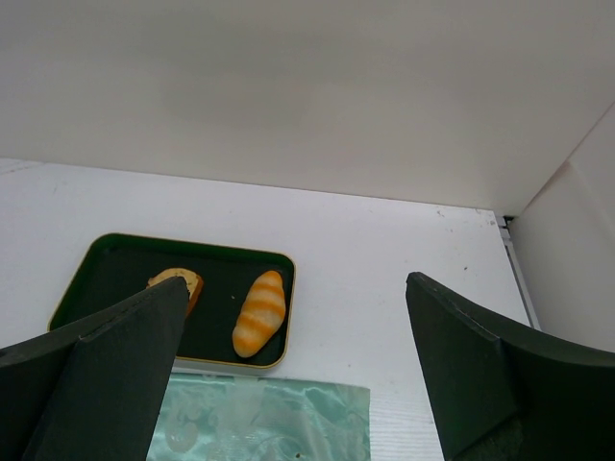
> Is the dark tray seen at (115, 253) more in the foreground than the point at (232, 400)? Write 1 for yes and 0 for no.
0
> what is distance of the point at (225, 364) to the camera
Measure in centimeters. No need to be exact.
48
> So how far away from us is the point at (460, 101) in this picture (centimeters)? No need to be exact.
54
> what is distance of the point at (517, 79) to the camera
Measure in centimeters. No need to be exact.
51
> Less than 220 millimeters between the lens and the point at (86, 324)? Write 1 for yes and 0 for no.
1
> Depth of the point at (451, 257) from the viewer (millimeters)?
642
